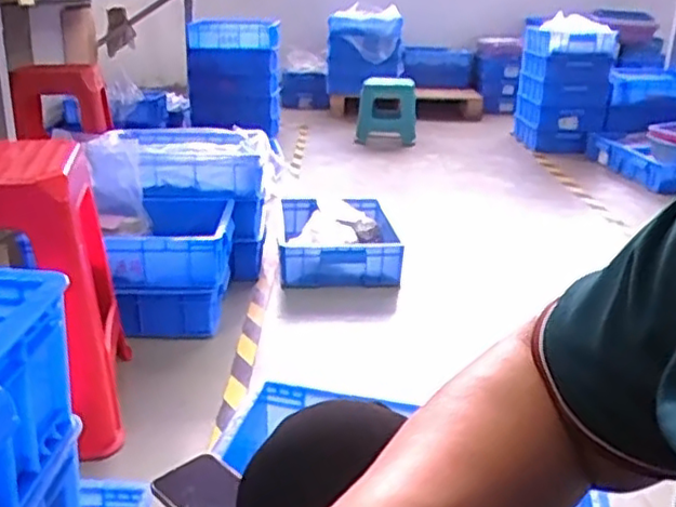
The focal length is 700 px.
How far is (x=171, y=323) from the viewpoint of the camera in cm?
140.1

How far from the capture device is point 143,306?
1.382 m

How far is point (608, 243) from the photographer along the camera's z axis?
2.355 metres

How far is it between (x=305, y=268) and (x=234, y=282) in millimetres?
170

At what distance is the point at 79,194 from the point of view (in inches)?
41.82

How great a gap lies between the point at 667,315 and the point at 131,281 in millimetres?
1194

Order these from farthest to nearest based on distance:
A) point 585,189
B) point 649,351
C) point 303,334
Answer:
point 585,189
point 303,334
point 649,351

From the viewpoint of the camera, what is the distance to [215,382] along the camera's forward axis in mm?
1300

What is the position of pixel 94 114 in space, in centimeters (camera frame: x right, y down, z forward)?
(-75.8, -43.5, 214.8)

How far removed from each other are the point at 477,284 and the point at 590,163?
657mm

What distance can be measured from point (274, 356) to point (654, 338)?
70.22 inches

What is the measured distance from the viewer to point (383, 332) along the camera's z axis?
238.0 centimetres

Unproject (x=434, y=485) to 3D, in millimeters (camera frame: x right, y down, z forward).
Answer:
(39, 95, 291)

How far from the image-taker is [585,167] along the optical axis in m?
2.620

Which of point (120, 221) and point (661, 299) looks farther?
point (120, 221)

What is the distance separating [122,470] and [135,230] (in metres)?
0.608

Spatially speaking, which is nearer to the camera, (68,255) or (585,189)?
(68,255)

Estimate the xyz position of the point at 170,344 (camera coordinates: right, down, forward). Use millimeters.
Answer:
(-337, 183, 1397)

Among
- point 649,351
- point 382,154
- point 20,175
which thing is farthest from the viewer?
point 382,154

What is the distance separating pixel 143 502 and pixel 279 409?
0.199 meters

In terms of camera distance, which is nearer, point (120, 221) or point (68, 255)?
point (68, 255)

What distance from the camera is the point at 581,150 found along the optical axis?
110.31 inches

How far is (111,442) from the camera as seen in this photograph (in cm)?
107.9
